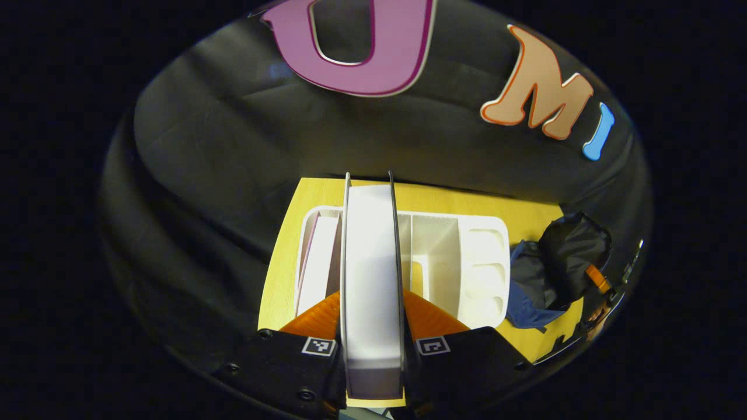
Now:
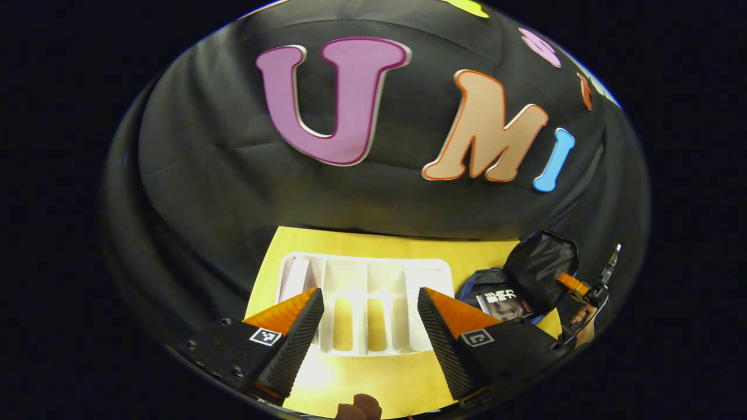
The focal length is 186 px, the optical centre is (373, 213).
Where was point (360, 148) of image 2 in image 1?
[407, 71]
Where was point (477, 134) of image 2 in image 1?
[538, 83]
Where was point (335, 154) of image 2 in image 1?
[369, 83]
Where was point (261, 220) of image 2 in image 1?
[280, 173]
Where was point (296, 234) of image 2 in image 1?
[320, 186]
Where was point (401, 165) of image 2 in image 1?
[452, 103]
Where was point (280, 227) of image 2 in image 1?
[302, 179]
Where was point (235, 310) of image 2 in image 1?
[255, 277]
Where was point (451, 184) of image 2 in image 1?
[507, 132]
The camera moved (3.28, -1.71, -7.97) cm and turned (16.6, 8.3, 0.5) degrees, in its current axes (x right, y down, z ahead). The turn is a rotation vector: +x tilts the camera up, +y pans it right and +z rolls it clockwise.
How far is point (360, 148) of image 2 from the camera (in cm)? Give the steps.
In image 1: (407, 71)
Lens distortion: too large to triangulate
Depth by eye ≈ 29.6 cm
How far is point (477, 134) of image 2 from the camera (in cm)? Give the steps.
In image 1: (538, 83)
Lens distortion: too large to triangulate
Depth by eye ≈ 31.8 cm
